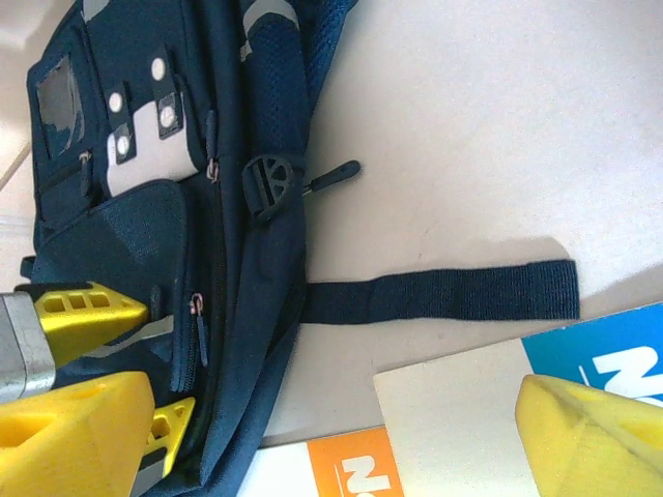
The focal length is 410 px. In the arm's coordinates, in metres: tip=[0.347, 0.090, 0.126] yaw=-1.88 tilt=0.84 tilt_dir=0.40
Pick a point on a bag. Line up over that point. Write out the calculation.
Bag: pixel (171, 106)
Spot straight below the gripper: (480, 351)
Offset right in the image ≈ -0.178 m
Offset up in the image ≈ 0.149 m
Image right, in the arm's axes = (cos(yaw), sin(yaw)) = (cos(-1.88), sin(-1.88)) = (-0.304, -0.953)
Image up, in the arm's axes = (-sin(yaw), cos(yaw)) = (0.953, -0.304)
Move = offset right × image right + offset up × image up = -0.178 × (-0.304, -0.953) + 0.149 × (0.953, -0.304) = (0.196, 0.124) m
New position = tip + move = (0.347, 0.090) + (0.196, 0.124) = (0.543, 0.214) m
Length of the move = √(0.196² + 0.124²) = 0.232 m
Lined up to begin with (within 0.02 m)? 0.232 ≥ 0.02, so no
